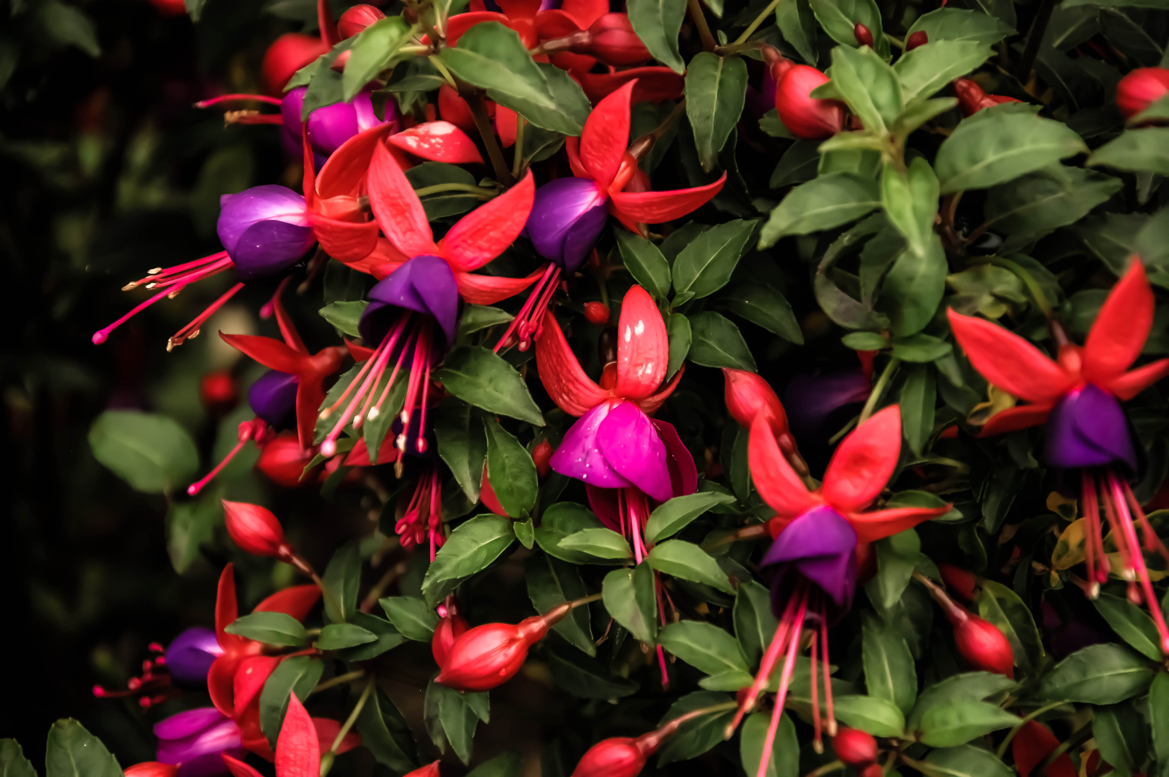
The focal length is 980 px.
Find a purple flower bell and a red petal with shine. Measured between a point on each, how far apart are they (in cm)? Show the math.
Purple flower bell: at (815, 561), depth: about 15.3 cm
Red petal with shine: at (1009, 359), depth: about 15.0 cm
Offset across the image: about 4.3 cm
Depth offset = 15.3 - 15.0 = 0.3 cm
Distance = sqrt(offset across the image^2 + depth offset^2) = sqrt(4.3^2 + 0.3^2) = 4.3 cm
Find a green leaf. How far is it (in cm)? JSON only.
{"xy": [1002, 148], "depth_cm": 15.3}
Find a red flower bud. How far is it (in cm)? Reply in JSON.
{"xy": [494, 651], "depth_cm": 17.9}
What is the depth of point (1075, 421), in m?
0.15
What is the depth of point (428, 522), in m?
0.20
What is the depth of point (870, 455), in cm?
15.7
